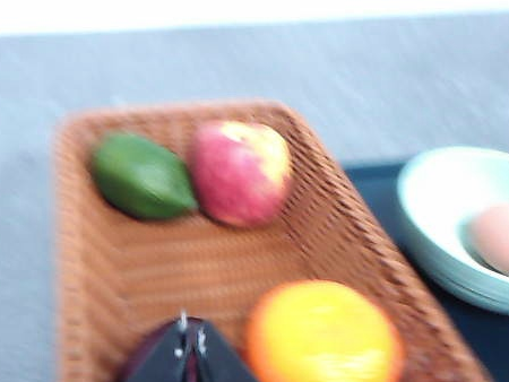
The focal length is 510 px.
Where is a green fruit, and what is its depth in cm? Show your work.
Position in the image: (140, 176)
Opposite edges: (94, 155), (195, 205)
Size in pixels = √((195 - 94)² + (205 - 155)²) = 113 px
Actual size ≈ 8.4 cm
Depth = focal length × actual size / size in pixels = 510 × 8.4 / 113 = 37.9 cm
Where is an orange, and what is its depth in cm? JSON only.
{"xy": [324, 346], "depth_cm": 24.7}
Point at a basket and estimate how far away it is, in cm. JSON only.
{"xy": [130, 271], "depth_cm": 35.6}
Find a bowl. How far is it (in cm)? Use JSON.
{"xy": [447, 184], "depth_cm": 40.3}
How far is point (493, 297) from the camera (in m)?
0.318
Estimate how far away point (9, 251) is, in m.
0.377
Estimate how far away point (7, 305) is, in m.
0.341
